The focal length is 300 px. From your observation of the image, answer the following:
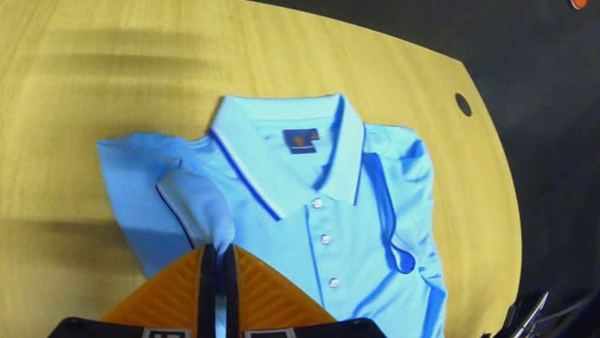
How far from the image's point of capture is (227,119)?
0.776 feet

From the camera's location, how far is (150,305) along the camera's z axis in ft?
0.27

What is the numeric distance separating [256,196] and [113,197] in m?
0.11

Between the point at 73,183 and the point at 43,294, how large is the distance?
4.17 inches

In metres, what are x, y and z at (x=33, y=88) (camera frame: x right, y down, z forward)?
(-0.223, -0.072, 0.161)

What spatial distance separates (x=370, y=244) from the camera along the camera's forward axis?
276mm

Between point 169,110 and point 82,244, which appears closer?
point 82,244

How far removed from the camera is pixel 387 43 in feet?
1.38

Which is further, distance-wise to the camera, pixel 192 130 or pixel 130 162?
pixel 192 130

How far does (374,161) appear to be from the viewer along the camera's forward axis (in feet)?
0.99

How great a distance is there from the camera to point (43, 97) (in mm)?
165

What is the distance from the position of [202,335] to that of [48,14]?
1.143ft

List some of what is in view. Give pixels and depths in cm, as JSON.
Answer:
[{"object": "light blue short-sleeved polo shirt", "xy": [315, 220], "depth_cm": 25.6}]

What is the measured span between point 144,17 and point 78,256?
27.3 centimetres

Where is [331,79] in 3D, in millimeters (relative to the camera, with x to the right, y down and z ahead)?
(41, -117, 328)

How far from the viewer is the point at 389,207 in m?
0.29

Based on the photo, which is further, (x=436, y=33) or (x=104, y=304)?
(x=436, y=33)

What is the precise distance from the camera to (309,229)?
0.823 feet
